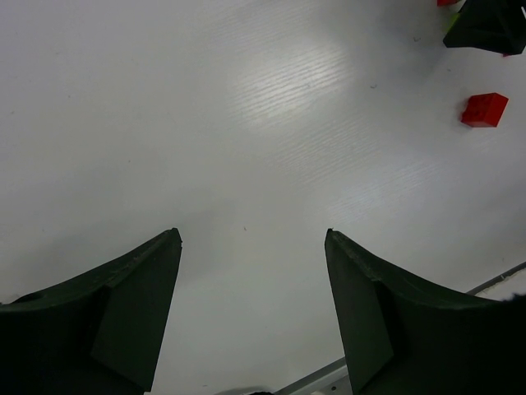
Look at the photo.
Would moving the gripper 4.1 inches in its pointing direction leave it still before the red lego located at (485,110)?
yes

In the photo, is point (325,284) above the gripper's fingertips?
no

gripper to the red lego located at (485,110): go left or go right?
right

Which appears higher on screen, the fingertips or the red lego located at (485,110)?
the red lego located at (485,110)

